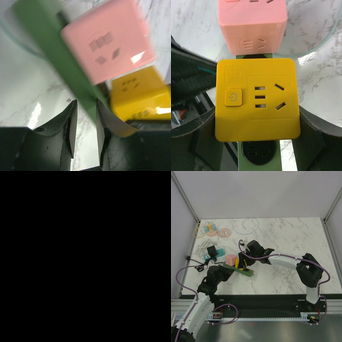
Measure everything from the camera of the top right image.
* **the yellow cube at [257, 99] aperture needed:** 58 mm
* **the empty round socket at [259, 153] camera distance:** 130 mm
